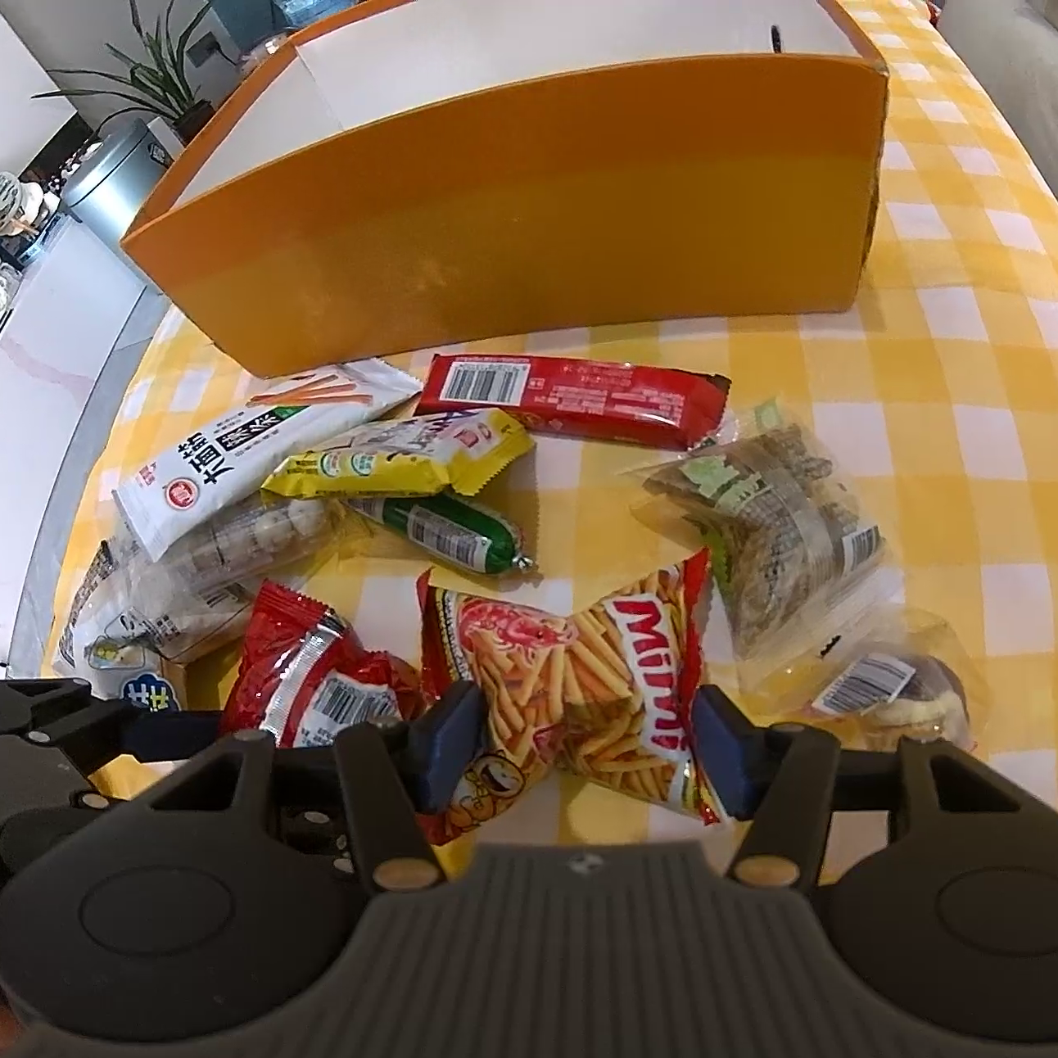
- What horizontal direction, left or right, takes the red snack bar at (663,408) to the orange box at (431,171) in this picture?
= left
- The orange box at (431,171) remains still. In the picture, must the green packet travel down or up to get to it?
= up
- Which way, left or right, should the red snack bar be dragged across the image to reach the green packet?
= left
